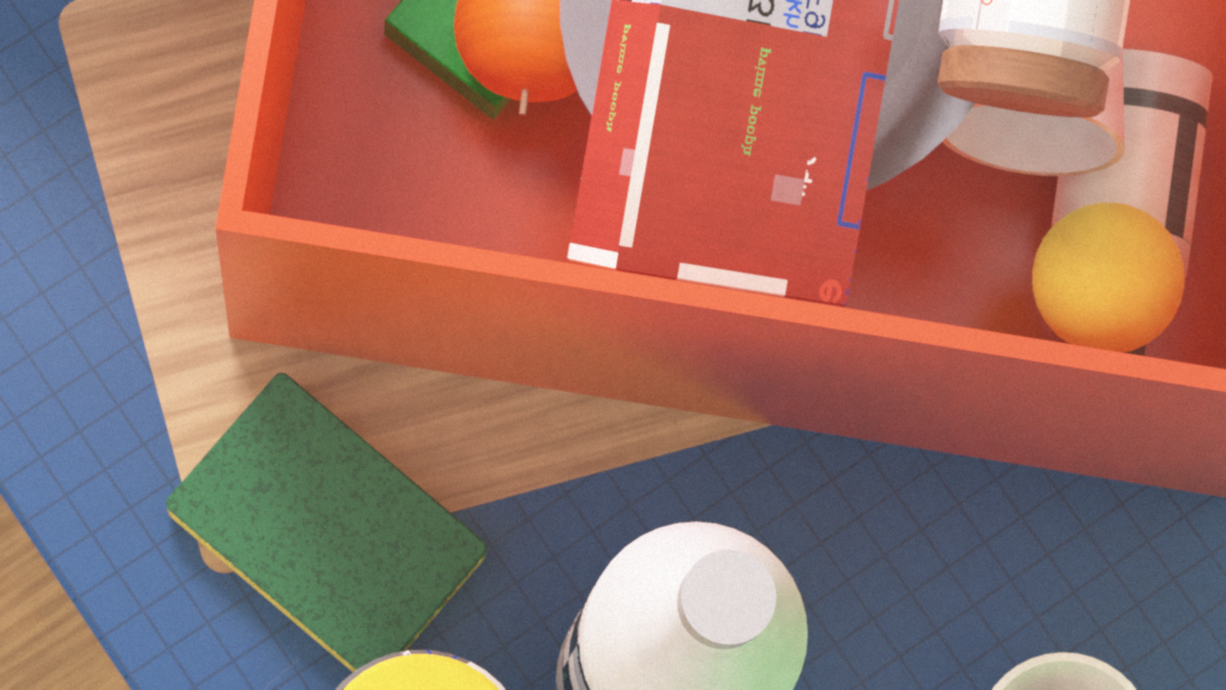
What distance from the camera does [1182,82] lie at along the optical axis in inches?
64.07

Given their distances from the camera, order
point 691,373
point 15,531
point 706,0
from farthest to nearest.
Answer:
point 15,531 > point 691,373 > point 706,0

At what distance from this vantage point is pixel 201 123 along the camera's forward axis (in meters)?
1.654

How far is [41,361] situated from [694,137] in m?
0.308

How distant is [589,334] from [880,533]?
7.42 inches

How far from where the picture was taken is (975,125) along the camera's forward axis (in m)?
1.624

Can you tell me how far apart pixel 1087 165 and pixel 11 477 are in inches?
16.87

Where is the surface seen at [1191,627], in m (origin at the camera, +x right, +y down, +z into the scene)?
(0.225, 0.110, 1.648)

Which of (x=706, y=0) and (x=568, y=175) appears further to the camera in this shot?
(x=568, y=175)

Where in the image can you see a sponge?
(326, 526)

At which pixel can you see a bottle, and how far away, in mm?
(688, 617), 1332 mm

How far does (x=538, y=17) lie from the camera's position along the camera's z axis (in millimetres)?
1580

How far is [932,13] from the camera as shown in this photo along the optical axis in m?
1.561

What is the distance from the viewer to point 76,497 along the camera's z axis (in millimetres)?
1627

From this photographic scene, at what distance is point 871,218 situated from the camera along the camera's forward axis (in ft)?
5.454

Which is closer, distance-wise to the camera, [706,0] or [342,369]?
[706,0]

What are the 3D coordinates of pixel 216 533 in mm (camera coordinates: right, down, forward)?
(-150, 71, 1601)

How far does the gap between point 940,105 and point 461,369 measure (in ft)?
0.731

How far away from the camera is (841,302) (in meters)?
1.506
